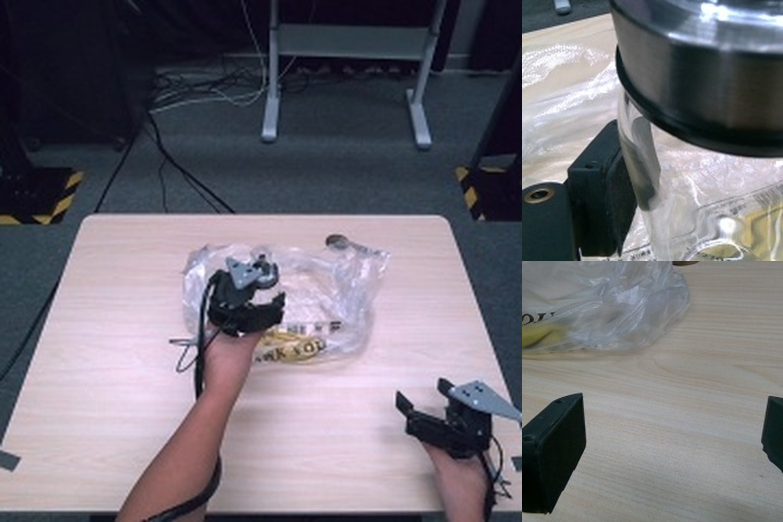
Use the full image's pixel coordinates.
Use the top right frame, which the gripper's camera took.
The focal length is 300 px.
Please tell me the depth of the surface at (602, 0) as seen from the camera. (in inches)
About 64.8 inches.

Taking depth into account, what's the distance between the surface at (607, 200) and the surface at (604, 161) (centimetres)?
That's roughly 0.9 centimetres.

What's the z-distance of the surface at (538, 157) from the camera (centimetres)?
The camera is 24.3 centimetres from the surface at (538, 157).

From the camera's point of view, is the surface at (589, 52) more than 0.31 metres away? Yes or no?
no

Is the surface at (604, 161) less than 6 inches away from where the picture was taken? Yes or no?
yes

